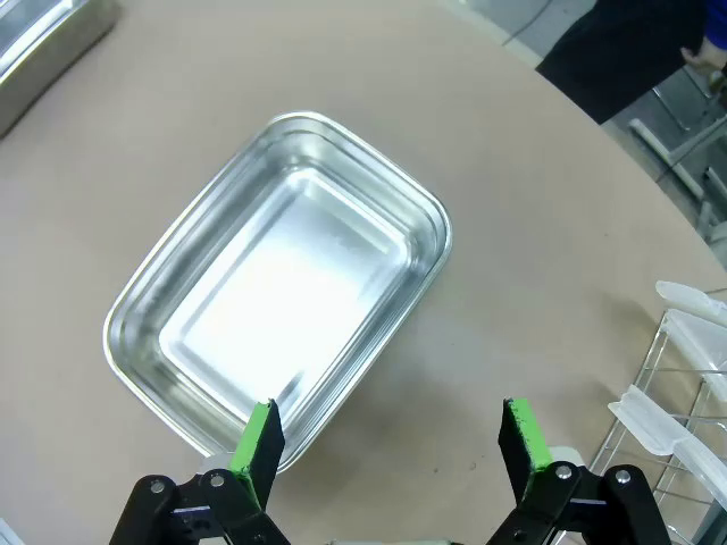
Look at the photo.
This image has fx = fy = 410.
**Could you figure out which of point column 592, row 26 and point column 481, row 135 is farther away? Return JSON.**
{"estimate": "point column 592, row 26"}

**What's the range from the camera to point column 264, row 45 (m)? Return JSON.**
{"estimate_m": 0.288}

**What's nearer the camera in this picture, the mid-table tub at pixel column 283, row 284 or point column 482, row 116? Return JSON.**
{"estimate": "mid-table tub at pixel column 283, row 284"}

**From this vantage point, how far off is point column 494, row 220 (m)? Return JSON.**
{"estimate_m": 0.284}

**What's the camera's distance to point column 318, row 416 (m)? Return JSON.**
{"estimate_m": 0.206}

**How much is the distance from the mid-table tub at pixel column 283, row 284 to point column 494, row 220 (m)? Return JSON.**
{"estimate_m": 0.154}

